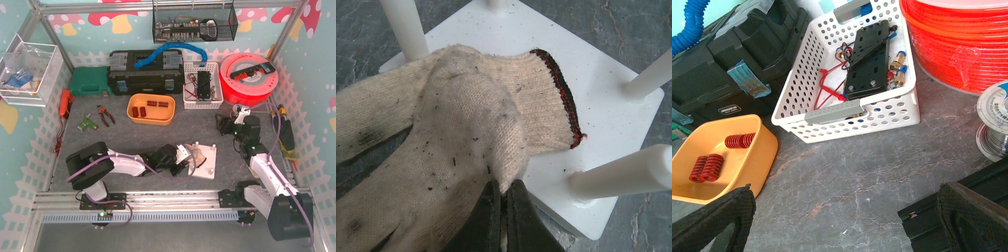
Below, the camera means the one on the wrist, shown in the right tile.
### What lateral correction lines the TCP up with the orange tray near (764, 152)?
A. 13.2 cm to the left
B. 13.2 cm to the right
A. 13.2 cm to the left

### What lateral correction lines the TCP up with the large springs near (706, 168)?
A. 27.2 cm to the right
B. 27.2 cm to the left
B. 27.2 cm to the left

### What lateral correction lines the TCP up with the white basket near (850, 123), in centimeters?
1.3 cm to the right

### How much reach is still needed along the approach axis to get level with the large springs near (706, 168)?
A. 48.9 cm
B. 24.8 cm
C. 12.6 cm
B. 24.8 cm

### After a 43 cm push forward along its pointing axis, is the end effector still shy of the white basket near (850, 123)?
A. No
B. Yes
A. No

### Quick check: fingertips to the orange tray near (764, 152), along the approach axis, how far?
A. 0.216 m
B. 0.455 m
A. 0.216 m

